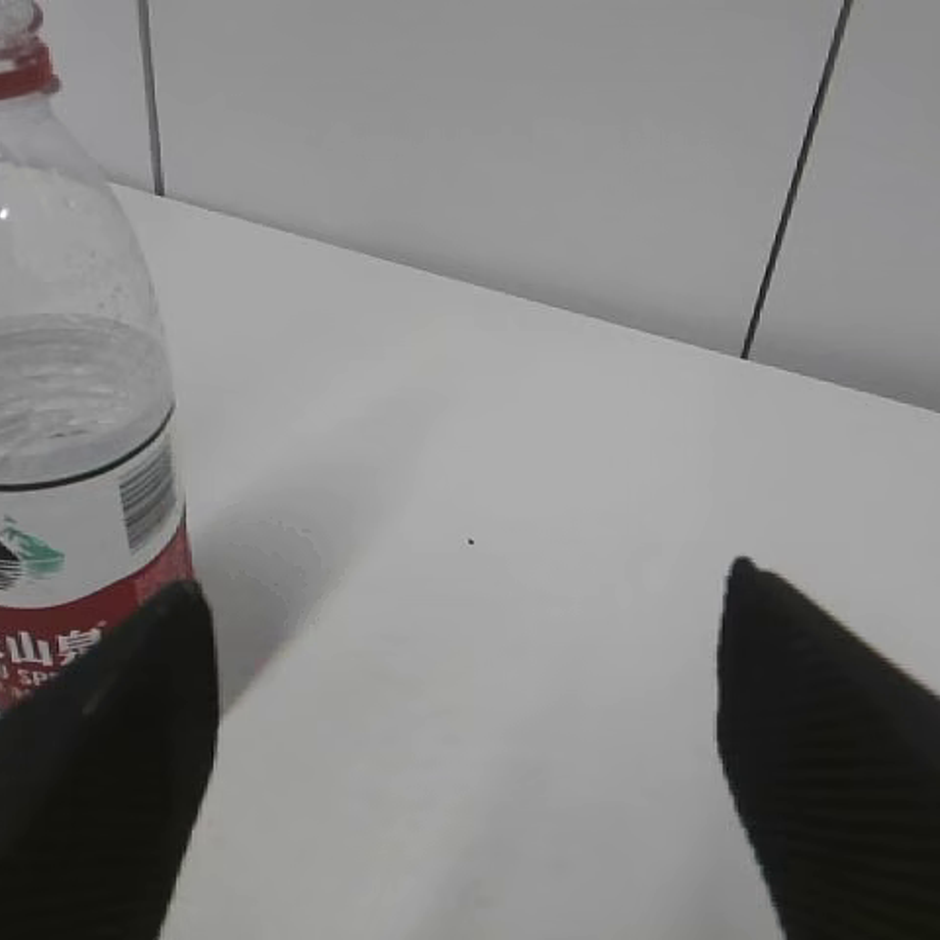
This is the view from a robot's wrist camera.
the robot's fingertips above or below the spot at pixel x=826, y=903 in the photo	above
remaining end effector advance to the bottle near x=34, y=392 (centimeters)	10.6
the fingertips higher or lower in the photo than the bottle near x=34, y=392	lower
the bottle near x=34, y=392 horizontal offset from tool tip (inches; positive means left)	+3.8
